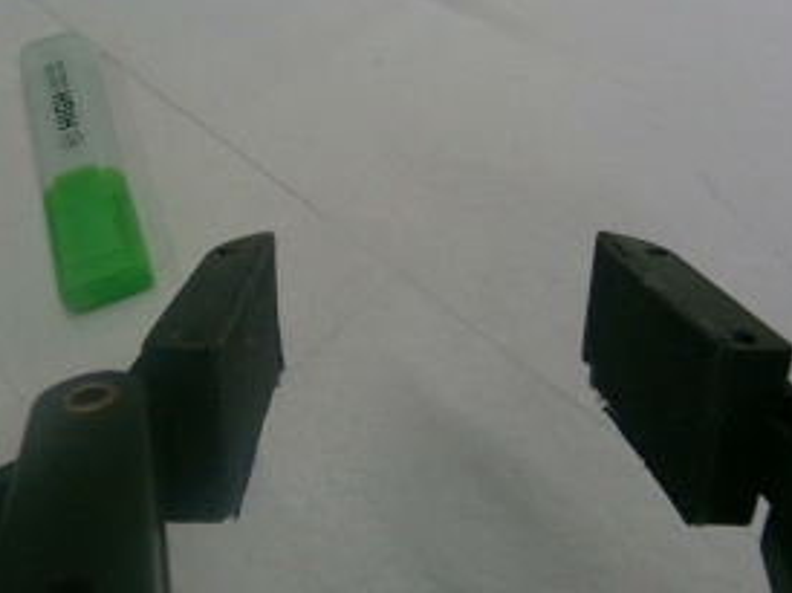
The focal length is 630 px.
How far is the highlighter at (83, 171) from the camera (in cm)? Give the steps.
Actual size ≈ 2.5 cm
Endpoints: (38, 179), (123, 164)
Apparent size = sqrt((123 - 38)^2 + (179 - 164)^2) = 86 px
Depth = focal length * actual size / apparent size = 630 * 2.5 / 86 = 18.3 cm
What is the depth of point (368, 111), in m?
0.216
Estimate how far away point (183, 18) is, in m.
0.256
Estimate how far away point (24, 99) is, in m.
0.231
